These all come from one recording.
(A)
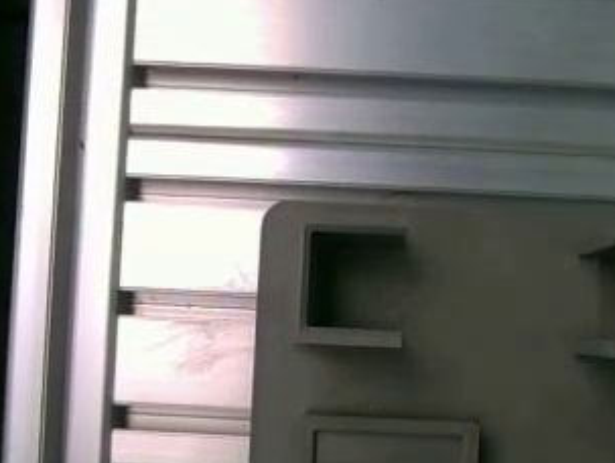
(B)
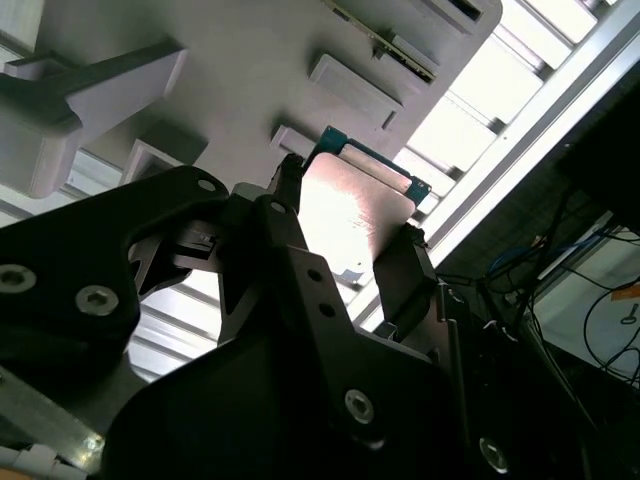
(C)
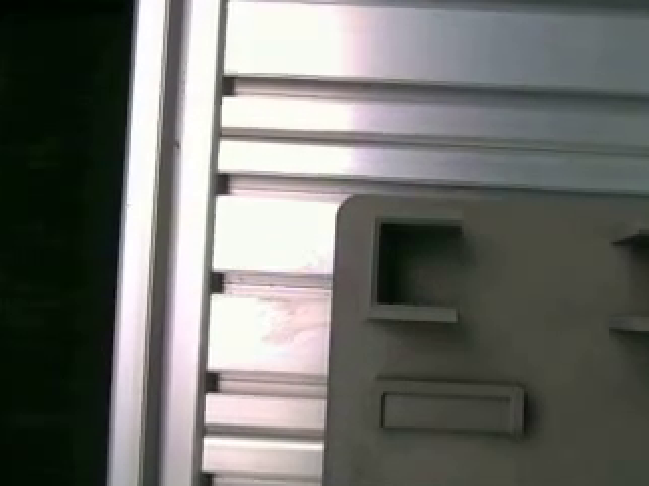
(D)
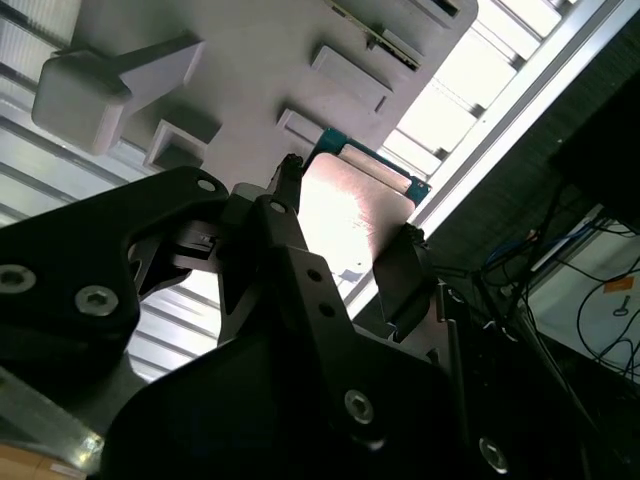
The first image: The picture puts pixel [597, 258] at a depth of 26.6 cm.
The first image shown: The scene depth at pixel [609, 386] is 26.4 cm.
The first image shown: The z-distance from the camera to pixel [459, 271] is 27.2 cm.
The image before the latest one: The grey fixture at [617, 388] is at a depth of 29.9 cm.
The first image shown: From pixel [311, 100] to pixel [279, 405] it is 10.6 cm.
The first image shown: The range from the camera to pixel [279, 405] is 26.9 cm.
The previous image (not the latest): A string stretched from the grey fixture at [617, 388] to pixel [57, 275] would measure 102.3 cm.
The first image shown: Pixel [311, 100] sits 28.8 cm from the camera.
